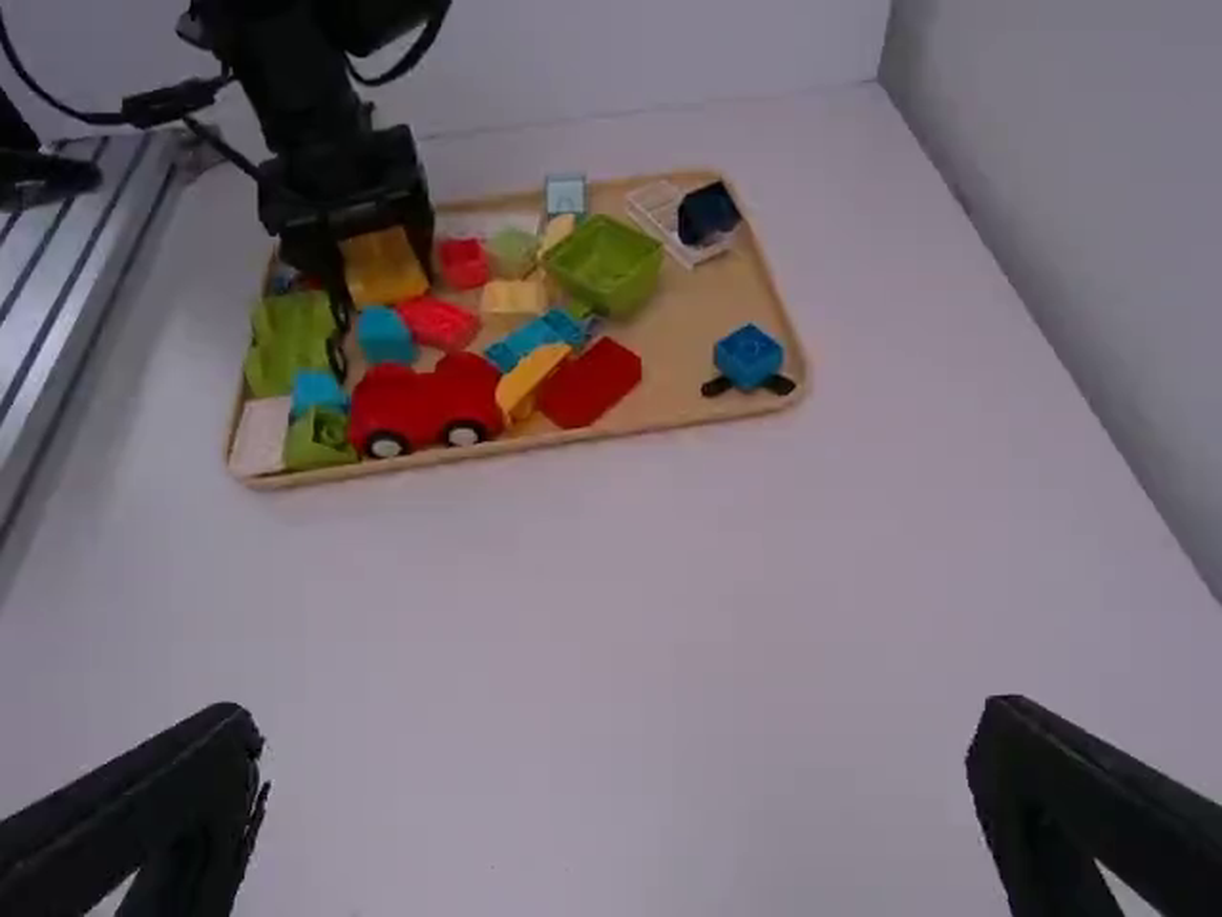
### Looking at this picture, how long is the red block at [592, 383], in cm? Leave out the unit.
6.7

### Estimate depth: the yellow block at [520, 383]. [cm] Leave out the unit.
46.2

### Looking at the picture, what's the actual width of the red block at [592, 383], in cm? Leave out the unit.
4.1

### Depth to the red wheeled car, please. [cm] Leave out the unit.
45.8

